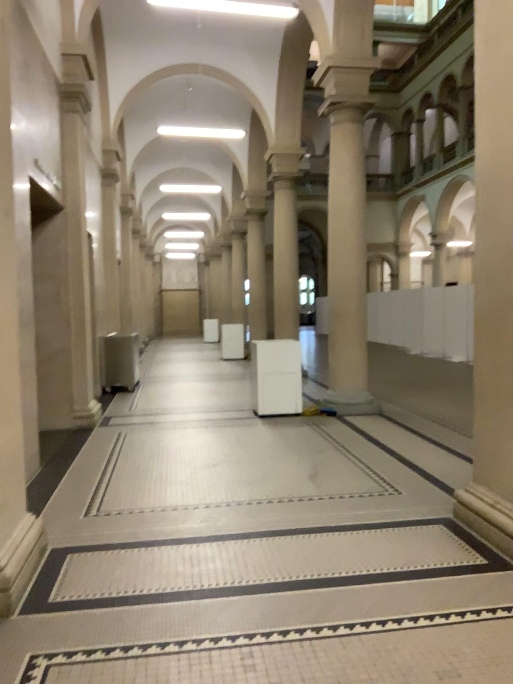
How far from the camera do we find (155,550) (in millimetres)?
3527

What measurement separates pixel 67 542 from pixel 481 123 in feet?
12.3

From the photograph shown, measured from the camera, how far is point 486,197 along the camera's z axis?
362 cm

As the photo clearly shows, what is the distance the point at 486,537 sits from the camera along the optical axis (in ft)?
11.5

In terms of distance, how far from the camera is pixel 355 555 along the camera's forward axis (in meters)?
3.37

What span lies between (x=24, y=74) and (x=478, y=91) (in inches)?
113

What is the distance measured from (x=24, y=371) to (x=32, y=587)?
119cm

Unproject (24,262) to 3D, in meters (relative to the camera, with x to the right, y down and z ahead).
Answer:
(-1.34, -0.45, 3.29)

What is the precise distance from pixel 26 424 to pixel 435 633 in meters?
2.52

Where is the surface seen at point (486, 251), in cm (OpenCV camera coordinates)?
(143, -56, 359)

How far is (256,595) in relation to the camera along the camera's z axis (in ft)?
9.63

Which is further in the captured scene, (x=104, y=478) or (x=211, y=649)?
(x=104, y=478)

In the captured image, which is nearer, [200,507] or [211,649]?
[211,649]

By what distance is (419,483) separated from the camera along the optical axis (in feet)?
15.1

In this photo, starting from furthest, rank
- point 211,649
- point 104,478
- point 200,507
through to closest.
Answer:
point 104,478 → point 200,507 → point 211,649

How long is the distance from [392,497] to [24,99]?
12.3 ft

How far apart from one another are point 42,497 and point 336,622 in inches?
107

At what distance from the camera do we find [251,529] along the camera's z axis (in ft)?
12.5

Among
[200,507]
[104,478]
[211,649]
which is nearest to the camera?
[211,649]

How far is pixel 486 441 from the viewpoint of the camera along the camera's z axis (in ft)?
12.1

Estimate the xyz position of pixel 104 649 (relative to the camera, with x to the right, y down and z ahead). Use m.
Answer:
(-0.67, 1.35, 2.50)

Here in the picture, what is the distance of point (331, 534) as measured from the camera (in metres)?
3.69
